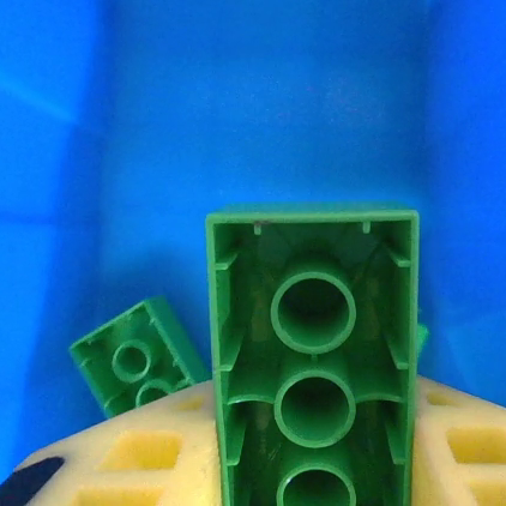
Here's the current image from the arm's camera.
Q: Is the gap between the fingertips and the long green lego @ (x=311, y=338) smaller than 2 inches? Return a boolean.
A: true
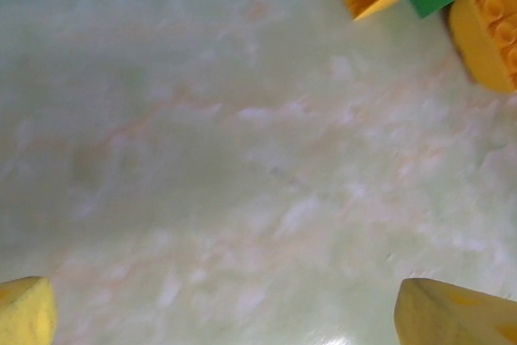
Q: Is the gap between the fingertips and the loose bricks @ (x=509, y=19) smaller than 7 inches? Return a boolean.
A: false
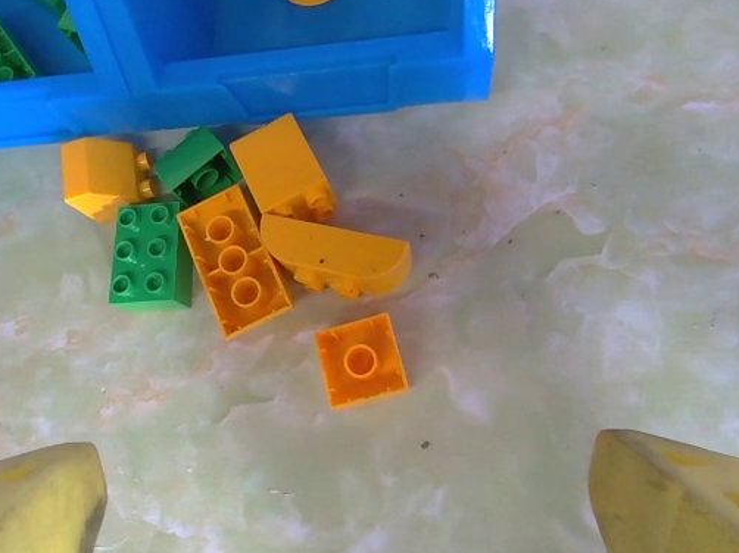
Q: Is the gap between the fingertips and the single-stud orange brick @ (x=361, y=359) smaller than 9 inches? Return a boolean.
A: true
